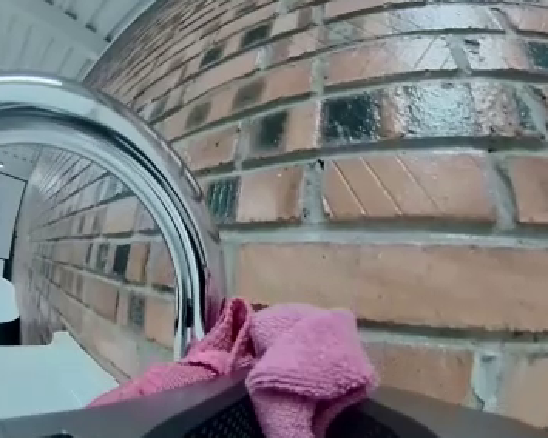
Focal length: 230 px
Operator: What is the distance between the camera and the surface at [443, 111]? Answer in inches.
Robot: approximately 5.3 in
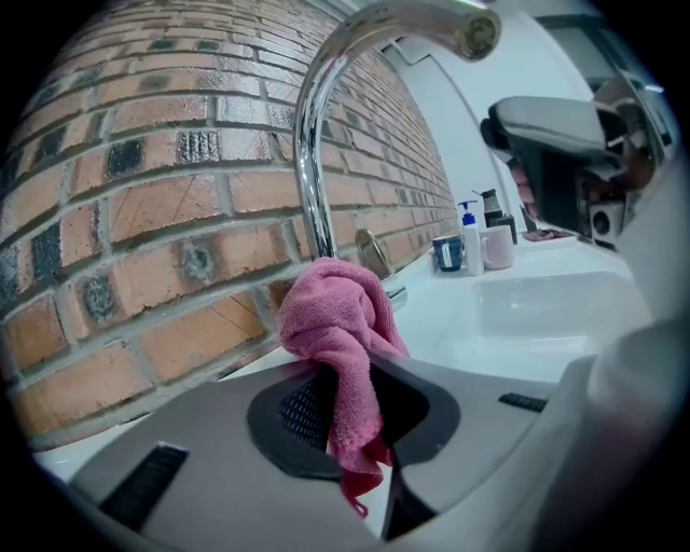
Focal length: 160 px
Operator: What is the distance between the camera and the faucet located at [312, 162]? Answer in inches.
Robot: approximately 4.2 in
